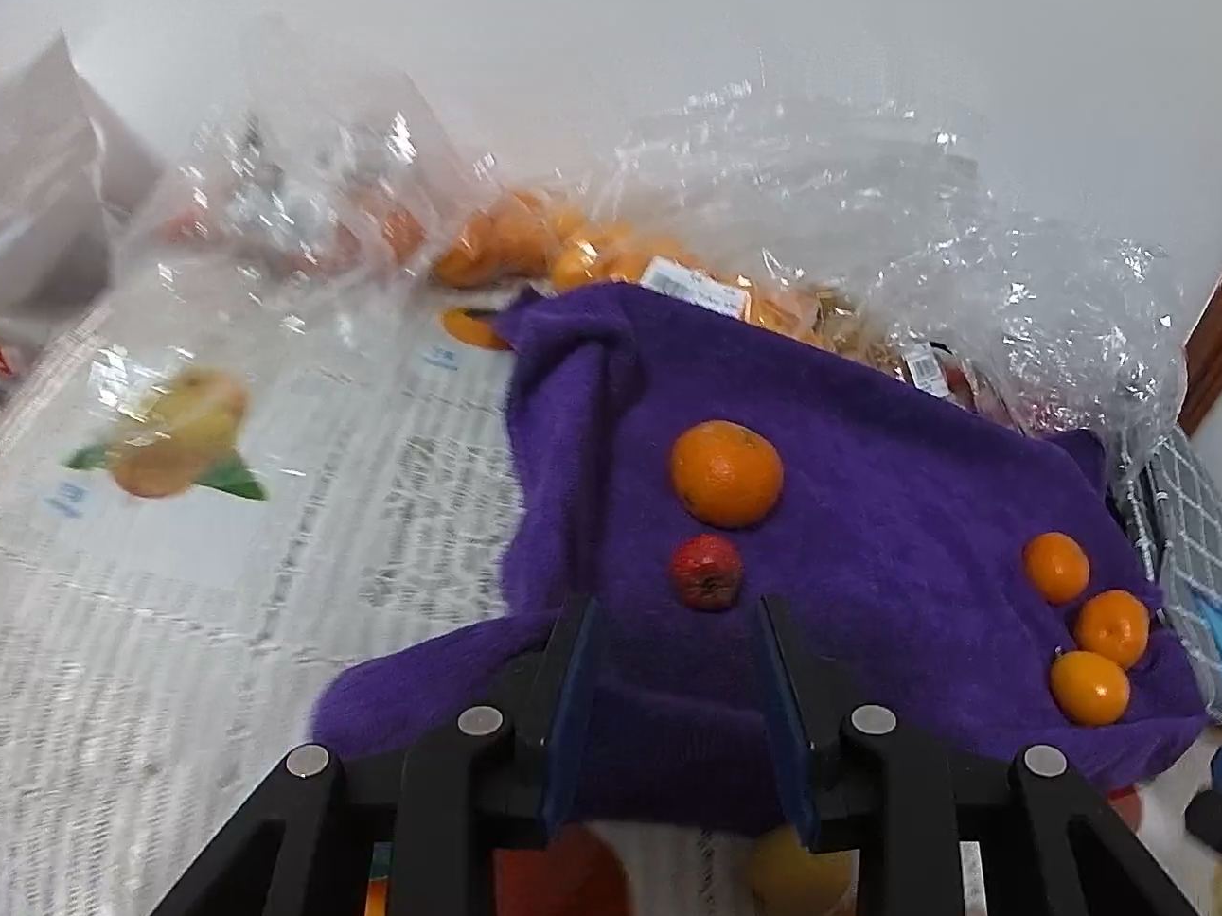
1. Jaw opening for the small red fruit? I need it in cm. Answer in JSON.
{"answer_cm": 2.3}
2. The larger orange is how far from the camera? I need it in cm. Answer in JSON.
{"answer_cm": 20.1}
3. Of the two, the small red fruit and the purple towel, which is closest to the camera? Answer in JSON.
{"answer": "small red fruit"}
